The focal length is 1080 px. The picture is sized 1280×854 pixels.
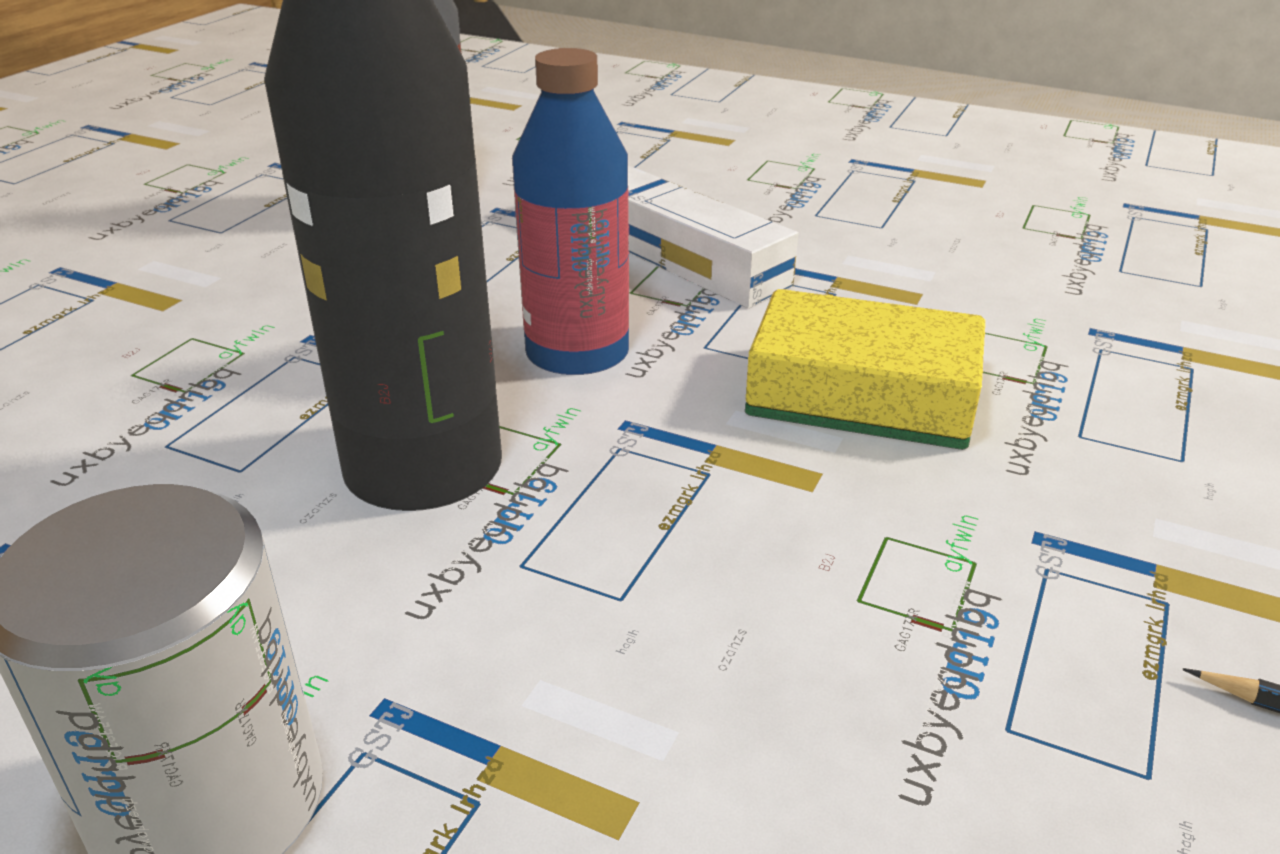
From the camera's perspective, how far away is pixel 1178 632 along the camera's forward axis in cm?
42.5

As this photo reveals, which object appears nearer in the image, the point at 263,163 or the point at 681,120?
the point at 263,163

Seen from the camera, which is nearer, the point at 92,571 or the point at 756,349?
the point at 92,571

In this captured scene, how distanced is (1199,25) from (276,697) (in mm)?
3244

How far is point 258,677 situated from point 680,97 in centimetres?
77.3

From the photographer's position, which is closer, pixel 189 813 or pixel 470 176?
pixel 189 813

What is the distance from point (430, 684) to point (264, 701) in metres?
0.10

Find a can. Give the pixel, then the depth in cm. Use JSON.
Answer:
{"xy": [160, 674], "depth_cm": 27.8}

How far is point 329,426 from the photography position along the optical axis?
54.2 centimetres

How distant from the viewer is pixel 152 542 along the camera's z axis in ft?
0.99

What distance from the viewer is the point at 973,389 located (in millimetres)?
505

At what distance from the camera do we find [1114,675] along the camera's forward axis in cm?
40.7

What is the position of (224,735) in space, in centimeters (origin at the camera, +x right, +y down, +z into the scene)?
(-11.6, 8.6, 30.1)

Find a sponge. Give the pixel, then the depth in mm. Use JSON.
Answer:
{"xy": [867, 368], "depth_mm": 516}

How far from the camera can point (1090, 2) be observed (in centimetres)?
298.8

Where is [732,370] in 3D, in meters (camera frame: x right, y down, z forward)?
(0.050, -0.031, 0.586)

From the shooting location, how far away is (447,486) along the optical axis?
1.590 feet

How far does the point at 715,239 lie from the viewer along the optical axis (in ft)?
2.10

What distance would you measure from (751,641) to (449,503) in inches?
6.12
